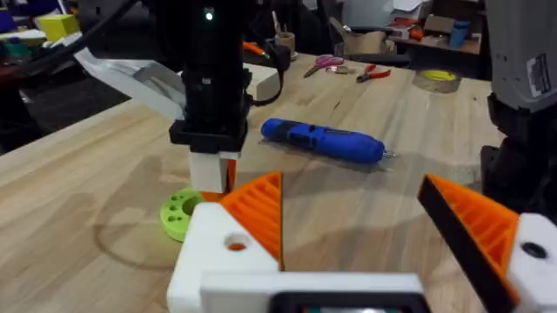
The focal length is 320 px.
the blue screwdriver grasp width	0.04 m
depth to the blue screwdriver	0.48 m
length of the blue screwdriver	0.23 m
